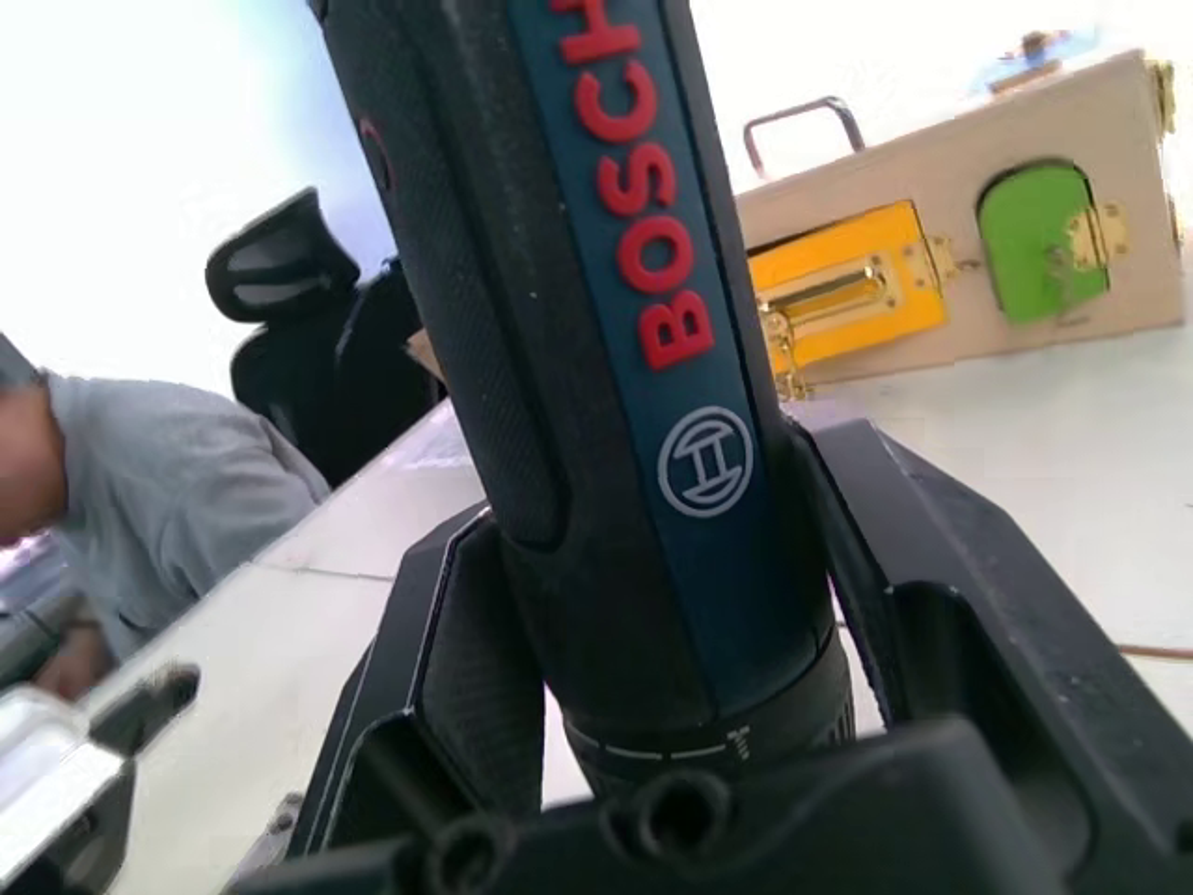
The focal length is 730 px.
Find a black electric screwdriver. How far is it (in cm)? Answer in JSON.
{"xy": [541, 140], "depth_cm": 5.7}
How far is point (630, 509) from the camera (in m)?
0.07
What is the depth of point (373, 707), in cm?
6.1
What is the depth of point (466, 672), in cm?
6.8
